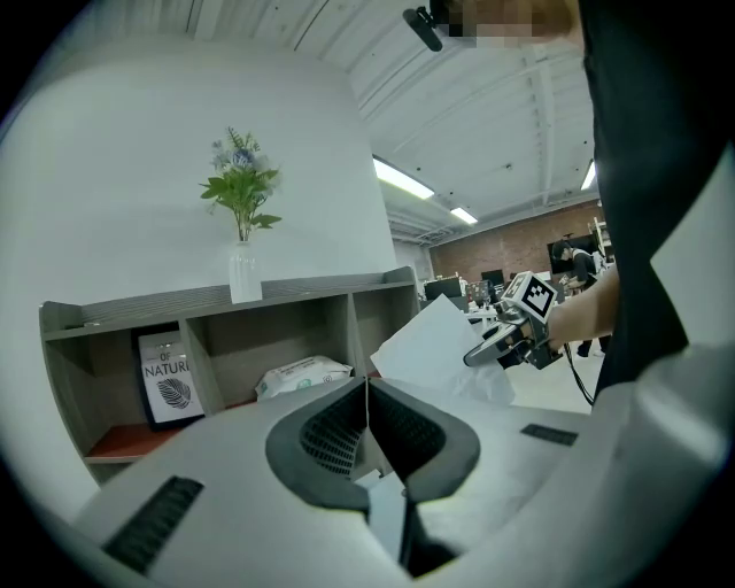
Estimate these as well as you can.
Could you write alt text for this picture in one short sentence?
A fisheye view from a gripper facing a low grey shelf with a vase of flowers on top, while a person nearby holds a gripper device.
does the camera sit more than 40 cm from the point at (386, 232)
yes
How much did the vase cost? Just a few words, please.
Can't tell from the photo.
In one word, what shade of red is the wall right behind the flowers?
White
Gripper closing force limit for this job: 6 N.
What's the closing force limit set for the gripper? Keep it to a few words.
6 N
What's the depth to the point at (237, 183)?
21.9 cm
